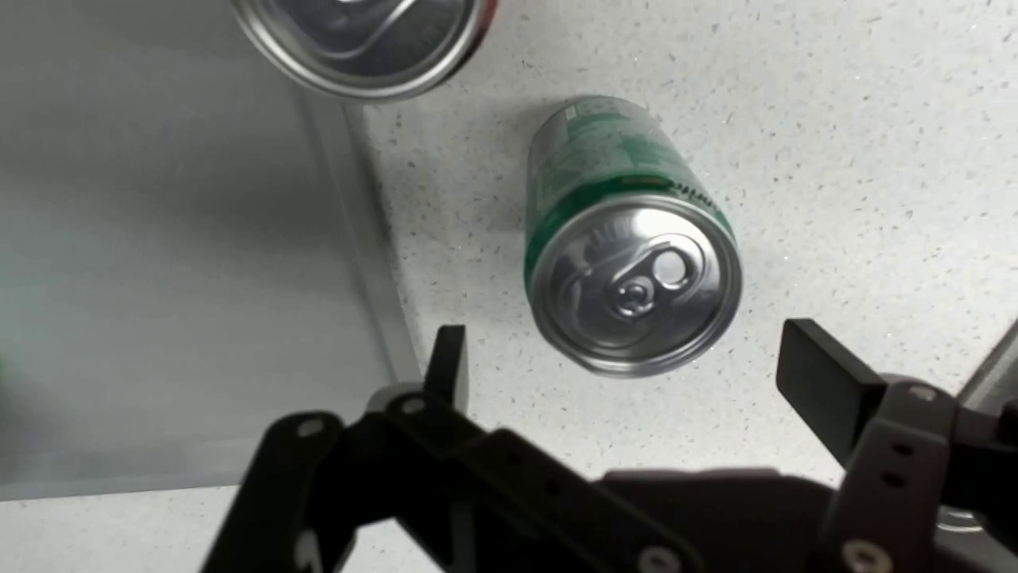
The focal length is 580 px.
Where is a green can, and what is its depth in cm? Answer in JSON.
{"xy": [631, 265], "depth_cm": 14.5}
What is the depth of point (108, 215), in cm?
25.6
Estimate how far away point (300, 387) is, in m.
0.304
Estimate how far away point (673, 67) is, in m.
0.218
